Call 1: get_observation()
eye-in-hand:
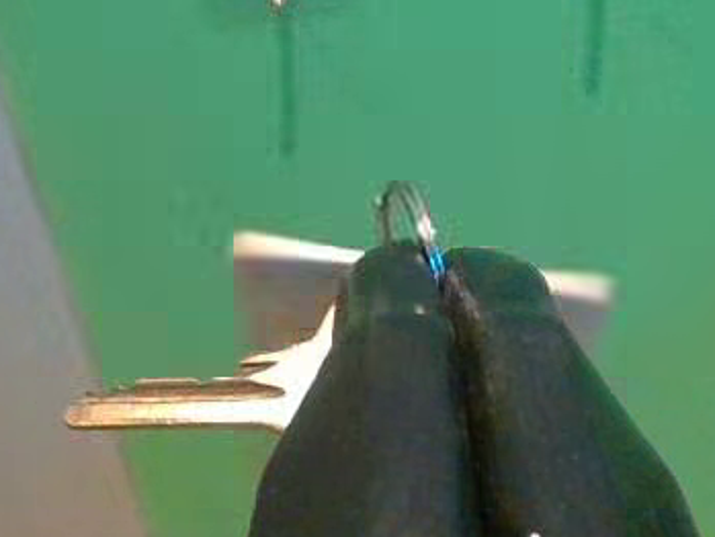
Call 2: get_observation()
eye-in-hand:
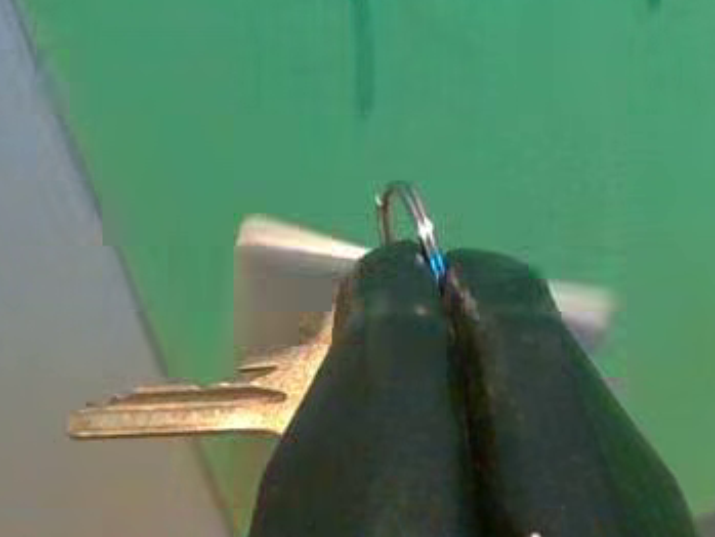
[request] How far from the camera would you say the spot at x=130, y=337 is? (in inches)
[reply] 11.9
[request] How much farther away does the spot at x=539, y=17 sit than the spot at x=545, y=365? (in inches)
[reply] 7.8
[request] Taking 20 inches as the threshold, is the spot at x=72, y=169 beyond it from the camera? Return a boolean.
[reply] False
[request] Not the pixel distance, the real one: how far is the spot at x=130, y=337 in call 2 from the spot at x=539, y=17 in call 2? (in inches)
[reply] 7.1
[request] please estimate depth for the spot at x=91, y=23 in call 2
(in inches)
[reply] 9.4
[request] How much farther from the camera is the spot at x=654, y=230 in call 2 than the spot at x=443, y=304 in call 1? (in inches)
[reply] 9.3
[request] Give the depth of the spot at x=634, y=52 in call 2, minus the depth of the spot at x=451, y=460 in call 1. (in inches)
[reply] 8.6
